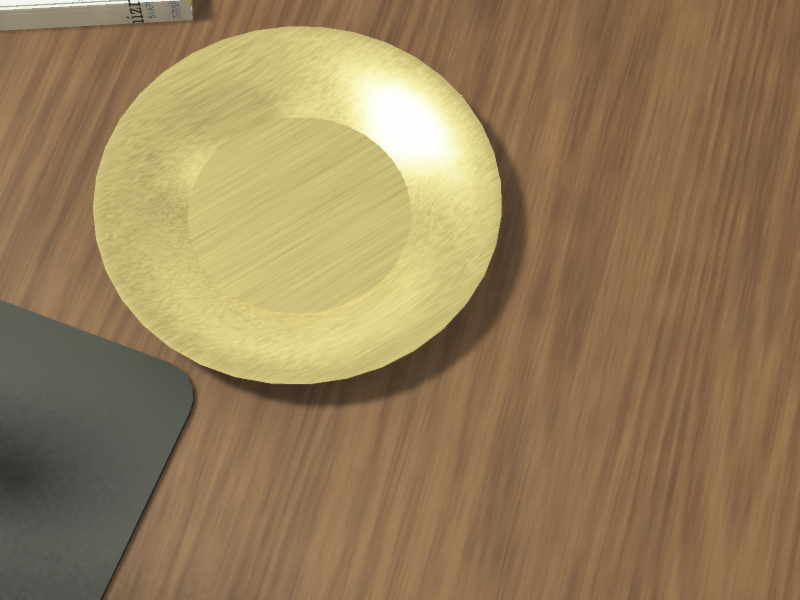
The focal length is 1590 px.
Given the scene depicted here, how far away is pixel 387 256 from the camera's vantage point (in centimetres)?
56.2

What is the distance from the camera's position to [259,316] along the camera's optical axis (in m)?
0.549

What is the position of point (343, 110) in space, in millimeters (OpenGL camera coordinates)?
(-21, 70, -585)

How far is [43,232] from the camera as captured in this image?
0.568m

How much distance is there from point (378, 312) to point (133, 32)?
15.4 centimetres

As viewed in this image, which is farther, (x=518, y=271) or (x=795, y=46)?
(x=795, y=46)

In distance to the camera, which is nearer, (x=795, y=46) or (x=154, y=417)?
(x=154, y=417)

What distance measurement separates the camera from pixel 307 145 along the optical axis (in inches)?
22.87

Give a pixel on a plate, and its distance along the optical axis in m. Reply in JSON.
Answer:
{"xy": [297, 205], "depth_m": 0.570}

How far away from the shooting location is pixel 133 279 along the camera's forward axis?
21.42 inches

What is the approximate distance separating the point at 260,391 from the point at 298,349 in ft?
0.069

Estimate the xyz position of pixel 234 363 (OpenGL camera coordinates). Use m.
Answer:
(-0.055, -0.021, -0.531)

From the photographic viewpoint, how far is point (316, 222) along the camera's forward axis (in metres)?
0.567

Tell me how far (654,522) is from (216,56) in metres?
0.230

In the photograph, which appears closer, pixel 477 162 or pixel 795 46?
pixel 477 162

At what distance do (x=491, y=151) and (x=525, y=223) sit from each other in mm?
29

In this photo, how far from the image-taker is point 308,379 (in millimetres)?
528

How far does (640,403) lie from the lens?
0.544m
